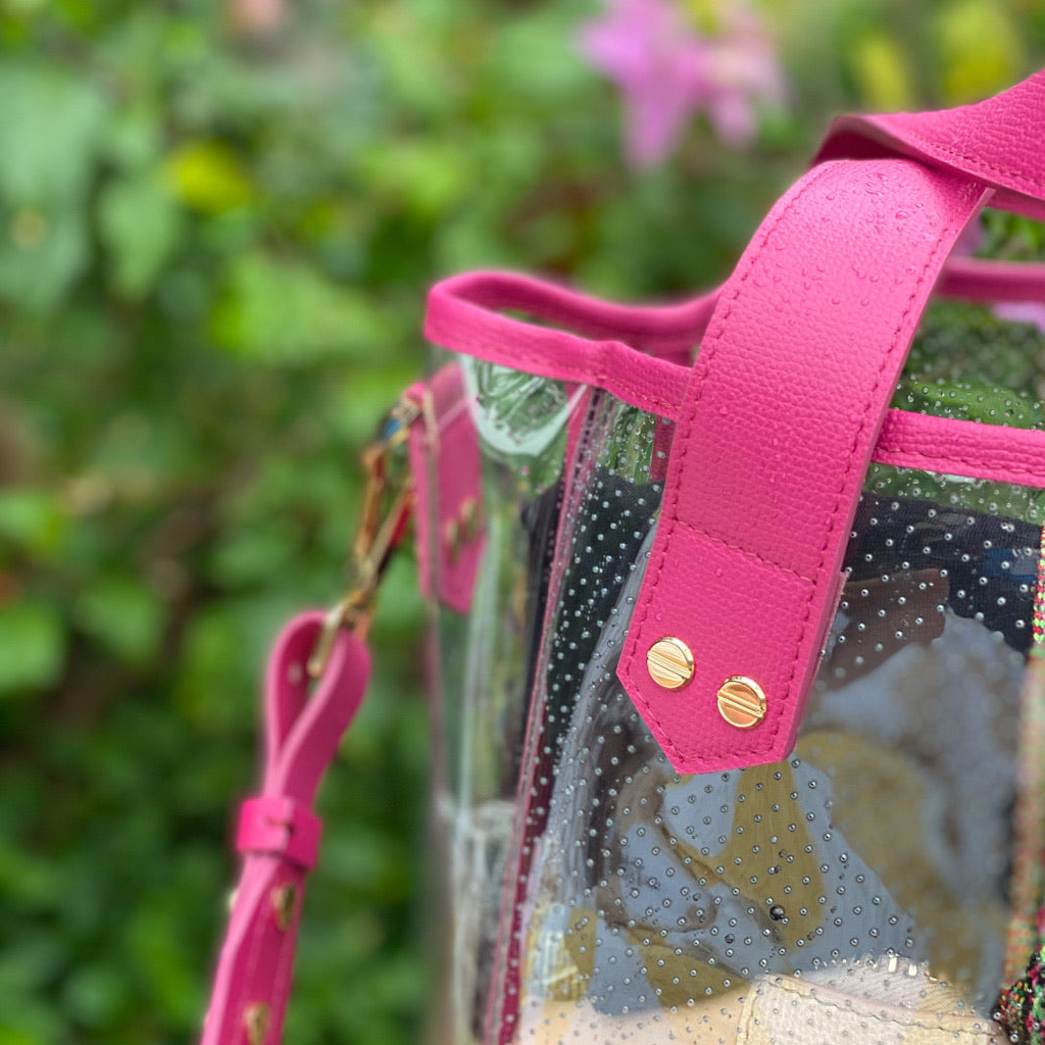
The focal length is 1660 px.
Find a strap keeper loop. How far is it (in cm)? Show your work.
Position in the image: (279, 830)
Endpoints: (240, 815), (318, 844)
Size in the image = √((318 − 240)² + (844 − 815)²) = 83 px
Actual size ≈ 1.5 cm
Depth = focal length × actual size ÷ size in the image = 1660 × 1.5 ÷ 83 = 30.0 cm
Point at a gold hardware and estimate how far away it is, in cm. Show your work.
Position in the image: (374, 531)
Endpoints: (316, 678), (410, 401)
Size in the image = √((410 − 316)² + (678 − 401)²) = 293 px
Actual size ≈ 5.7 cm
Depth = focal length × actual size ÷ size in the image = 1660 × 5.7 ÷ 293 = 32.3 cm
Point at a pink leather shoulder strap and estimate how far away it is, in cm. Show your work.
Position in the image: (785, 447)
Endpoints: (681, 769), (877, 163)
Size in the image = √((877 − 681)² + (769 − 163)²) = 637 px
Actual size ≈ 9.4 cm
Depth = focal length × actual size ÷ size in the image = 1660 × 9.4 ÷ 637 = 24.5 cm
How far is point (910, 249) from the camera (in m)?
0.243
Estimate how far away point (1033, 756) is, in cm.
40.5
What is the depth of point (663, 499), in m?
0.252
